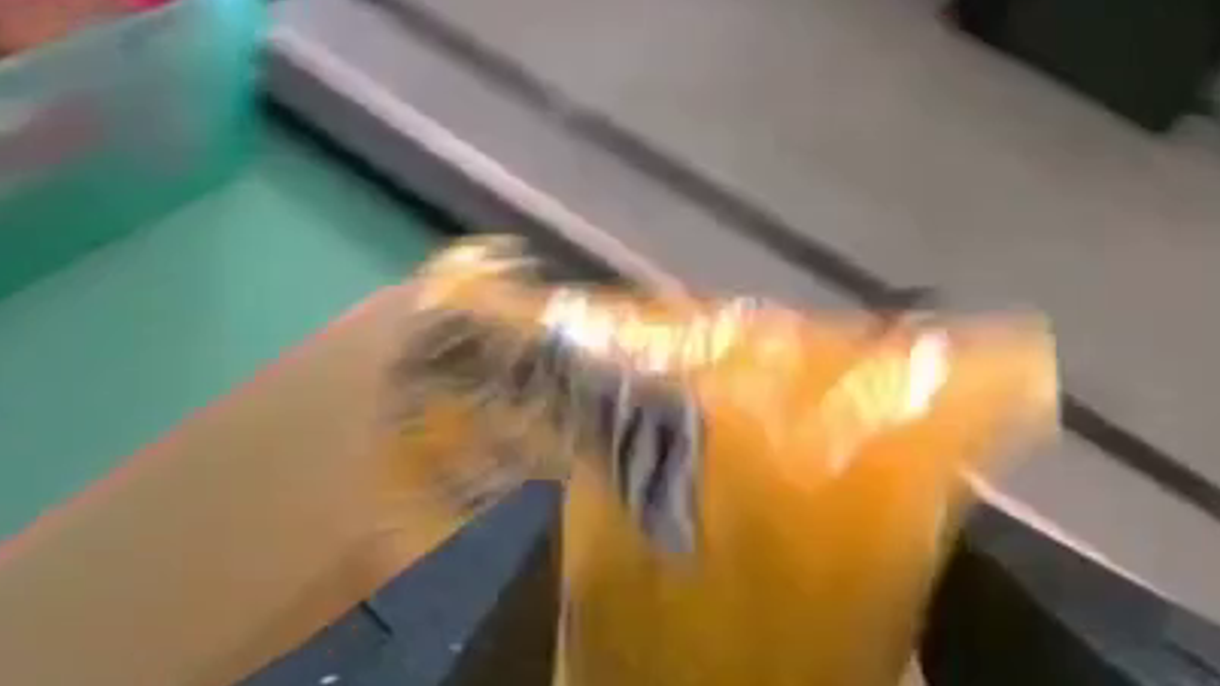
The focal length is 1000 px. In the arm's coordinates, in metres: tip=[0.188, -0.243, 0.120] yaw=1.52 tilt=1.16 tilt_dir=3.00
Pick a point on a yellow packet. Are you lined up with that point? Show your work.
Yellow packet: at (742, 581)
Going straight down, the gripper lands at: (759, 542)
Offset right in the image ≈ -0.007 m
Offset up in the image ≈ -0.015 m
Image right, in the arm's axes = (cos(yaw), sin(yaw)) = (cos(1.52), sin(1.52)) = (0.051, 0.999)
Image up, in the arm's axes = (-sin(yaw), cos(yaw)) = (-0.999, 0.051)
Move = offset right · image right + offset up · image up = -0.007 · (0.051, 0.999) + (-0.015) · (-0.999, 0.051) = (0.015, -0.008) m
Goal = tip + move = (0.188, -0.243) + (0.015, -0.008) = (0.203, -0.251) m
Length of the move = √(0.015² + (-0.008)²) = 0.017 m
Lined up (within 0.02 m)? 0.017 < 0.02, so yes
